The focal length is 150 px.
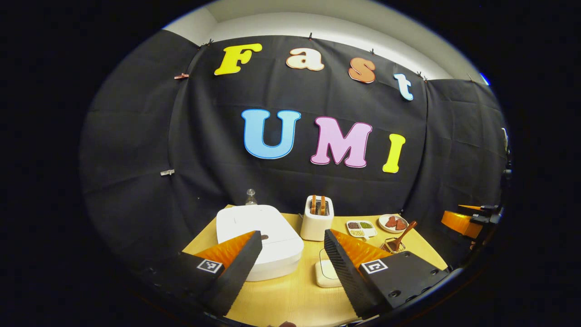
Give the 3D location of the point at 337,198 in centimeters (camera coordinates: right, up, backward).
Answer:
(27.6, -20.8, -81.0)

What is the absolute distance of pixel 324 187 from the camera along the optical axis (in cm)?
80.0

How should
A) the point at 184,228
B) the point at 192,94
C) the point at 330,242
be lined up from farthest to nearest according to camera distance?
the point at 184,228, the point at 192,94, the point at 330,242

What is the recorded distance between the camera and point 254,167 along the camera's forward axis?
30.99 inches

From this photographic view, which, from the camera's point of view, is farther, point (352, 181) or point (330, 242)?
point (352, 181)

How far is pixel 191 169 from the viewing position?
0.759 metres

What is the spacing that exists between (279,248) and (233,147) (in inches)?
25.66

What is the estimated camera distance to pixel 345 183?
31.23 inches

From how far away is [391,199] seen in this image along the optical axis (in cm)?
77.4

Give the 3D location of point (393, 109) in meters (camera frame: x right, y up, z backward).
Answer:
(0.662, 0.426, -0.695)

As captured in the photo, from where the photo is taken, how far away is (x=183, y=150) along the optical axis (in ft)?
2.379

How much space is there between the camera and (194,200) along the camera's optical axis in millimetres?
789

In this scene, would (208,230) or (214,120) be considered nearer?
(208,230)

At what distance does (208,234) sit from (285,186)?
49.9 centimetres

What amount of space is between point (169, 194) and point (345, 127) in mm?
1164

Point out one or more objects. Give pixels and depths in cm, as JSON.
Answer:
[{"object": "rice cooker", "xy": [279, 250], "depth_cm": 29.8}]

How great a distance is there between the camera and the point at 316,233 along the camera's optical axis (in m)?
0.538

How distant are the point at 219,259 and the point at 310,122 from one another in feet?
2.532
